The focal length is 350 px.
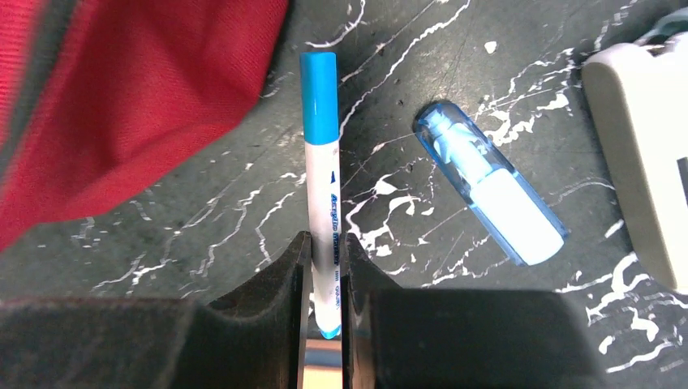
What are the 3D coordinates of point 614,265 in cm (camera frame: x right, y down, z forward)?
(13.1, 3.3, 16.8)

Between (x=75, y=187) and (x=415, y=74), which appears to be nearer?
(x=75, y=187)

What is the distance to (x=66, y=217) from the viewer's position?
15.7 cm

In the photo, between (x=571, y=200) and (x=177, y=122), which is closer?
(x=177, y=122)

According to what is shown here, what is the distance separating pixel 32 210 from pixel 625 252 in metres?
0.23

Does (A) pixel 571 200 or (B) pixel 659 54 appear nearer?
(B) pixel 659 54

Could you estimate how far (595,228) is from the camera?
16.3 cm

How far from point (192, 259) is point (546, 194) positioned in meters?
0.18

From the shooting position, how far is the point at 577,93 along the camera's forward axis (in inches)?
5.62

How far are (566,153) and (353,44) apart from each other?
10.3 centimetres

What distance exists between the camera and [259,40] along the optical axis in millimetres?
129

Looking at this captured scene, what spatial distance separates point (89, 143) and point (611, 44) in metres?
0.18

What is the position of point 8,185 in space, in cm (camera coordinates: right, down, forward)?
(-7.7, -0.3, 8.0)

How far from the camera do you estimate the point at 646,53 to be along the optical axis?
4.51 inches

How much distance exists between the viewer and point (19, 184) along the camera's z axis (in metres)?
0.08

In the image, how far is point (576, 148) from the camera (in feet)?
0.49

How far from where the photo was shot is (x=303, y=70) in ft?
0.38

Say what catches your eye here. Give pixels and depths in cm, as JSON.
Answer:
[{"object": "blue cap", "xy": [320, 100], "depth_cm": 11.8}, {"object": "blue-capped tube", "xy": [491, 195], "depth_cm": 14.5}]
